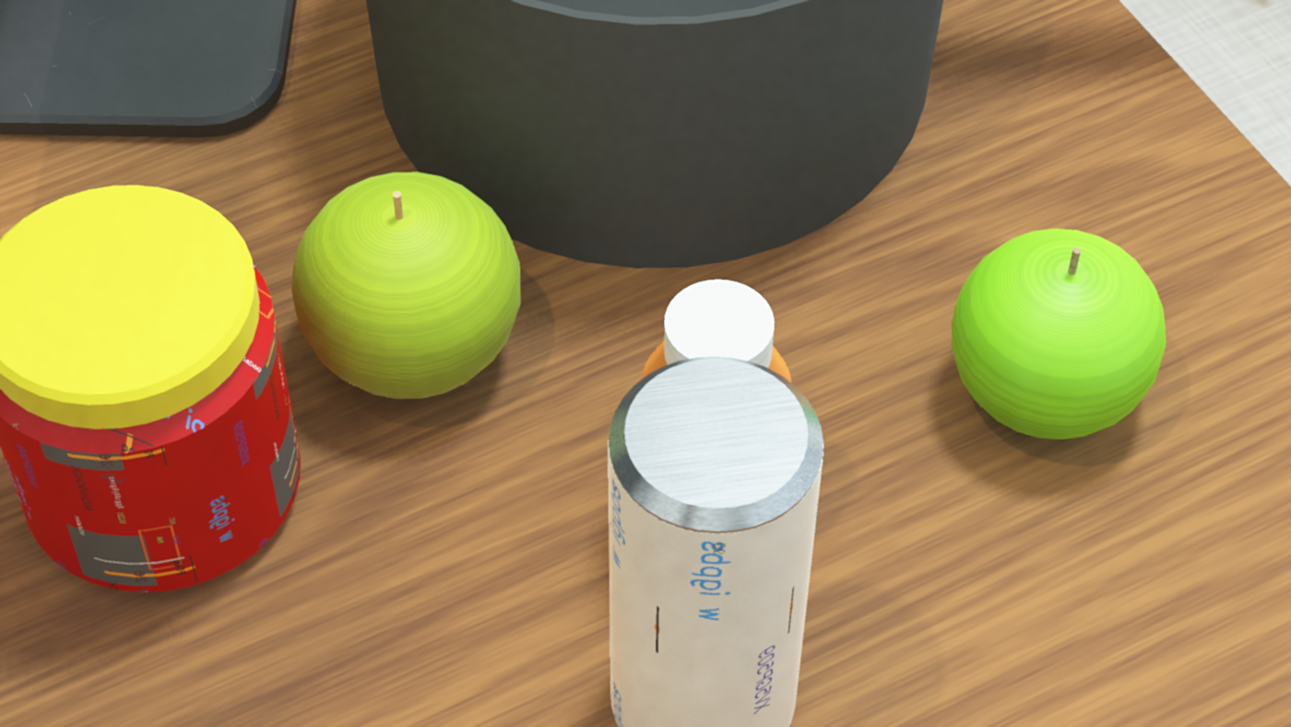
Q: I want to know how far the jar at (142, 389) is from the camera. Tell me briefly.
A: The camera is 65.4 cm from the jar at (142, 389).
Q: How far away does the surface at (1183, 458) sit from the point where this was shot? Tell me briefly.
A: Depth: 76.1 cm.
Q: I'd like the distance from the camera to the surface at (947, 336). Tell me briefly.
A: Looks like 78.9 cm.
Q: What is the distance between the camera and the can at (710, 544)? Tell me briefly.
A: Roughly 59.2 cm.
